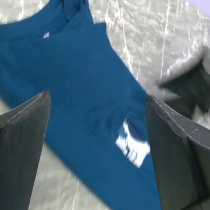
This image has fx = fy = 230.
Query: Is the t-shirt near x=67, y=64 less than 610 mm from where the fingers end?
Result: yes
